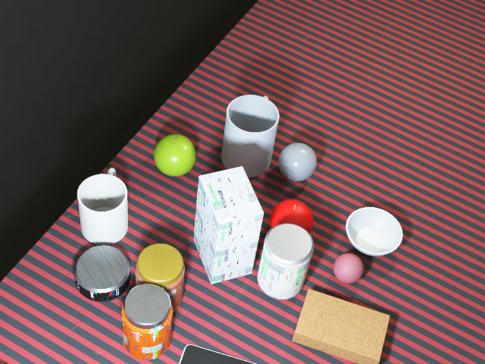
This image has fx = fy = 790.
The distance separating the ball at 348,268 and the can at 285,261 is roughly 0.13 metres.
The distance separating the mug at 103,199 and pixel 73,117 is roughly 0.43 metres.
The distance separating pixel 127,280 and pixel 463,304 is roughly 0.53 metres.
